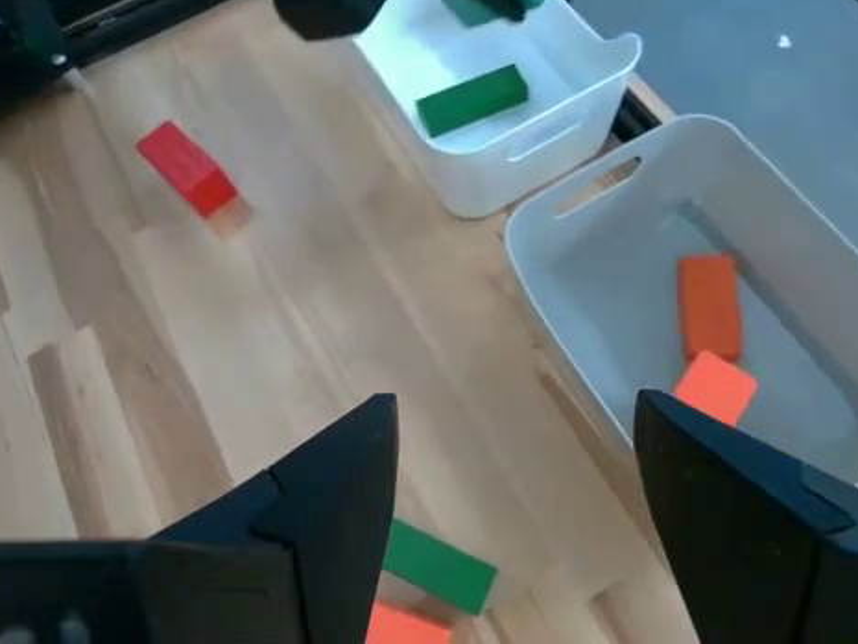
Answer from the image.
If this photo were flipped vertically, top to bottom, would the red block at [179, 157] be on the right or left side of the green block at [425, 561]?
left
If you reflected this image in a mirror held along its bottom edge, would the reflection show the red block at [179, 157] to the right or left of the salmon-pink bar block at [716, 388]?
left
With the photo rotated by two full turns, is the salmon-pink bar block at [716, 388] to the right or left of the green block at [425, 561]?
right
